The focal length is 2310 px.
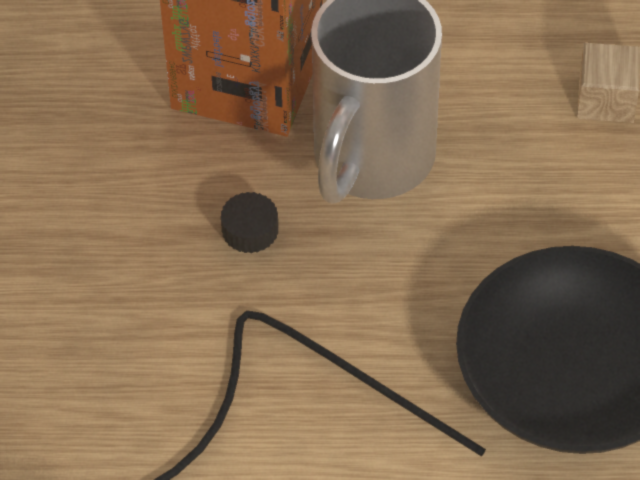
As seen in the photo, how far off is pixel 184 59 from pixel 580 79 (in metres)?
0.224

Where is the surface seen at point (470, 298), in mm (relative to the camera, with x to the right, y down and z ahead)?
(78, 30, 1201)

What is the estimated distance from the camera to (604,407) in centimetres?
119.3

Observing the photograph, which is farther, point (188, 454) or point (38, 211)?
point (38, 211)

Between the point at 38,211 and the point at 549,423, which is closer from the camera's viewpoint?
the point at 549,423

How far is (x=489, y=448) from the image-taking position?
1185mm

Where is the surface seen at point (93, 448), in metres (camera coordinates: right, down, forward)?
(-0.116, 0.107, 1.188)

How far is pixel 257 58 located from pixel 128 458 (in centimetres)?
23.0

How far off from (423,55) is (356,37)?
38 mm

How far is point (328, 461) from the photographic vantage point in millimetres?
1182

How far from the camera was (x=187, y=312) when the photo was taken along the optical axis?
1.235 m

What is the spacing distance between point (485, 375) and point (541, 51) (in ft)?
0.755

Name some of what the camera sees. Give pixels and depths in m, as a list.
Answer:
- mug [369, 113]: 1.213 m
- cap [249, 222]: 1.251 m

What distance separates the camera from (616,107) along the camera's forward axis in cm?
129.3

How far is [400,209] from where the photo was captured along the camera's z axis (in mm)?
1272

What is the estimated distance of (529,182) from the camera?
4.203 ft

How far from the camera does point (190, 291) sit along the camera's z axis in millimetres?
1242
